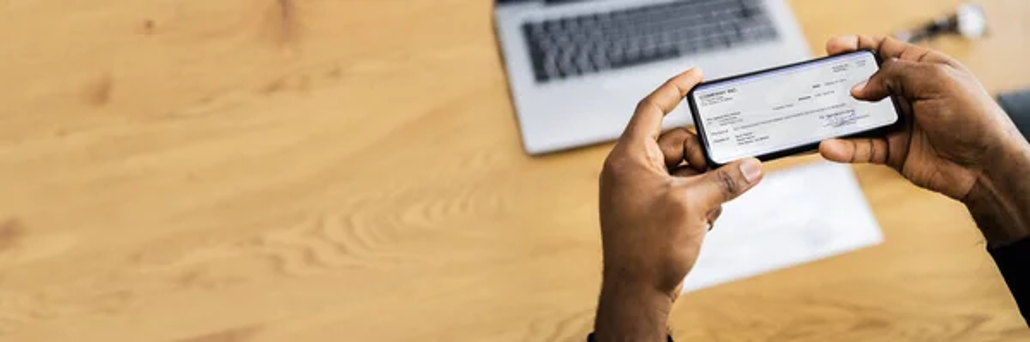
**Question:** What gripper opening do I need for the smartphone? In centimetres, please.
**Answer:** 6.6

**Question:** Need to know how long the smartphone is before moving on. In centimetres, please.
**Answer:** 15.0

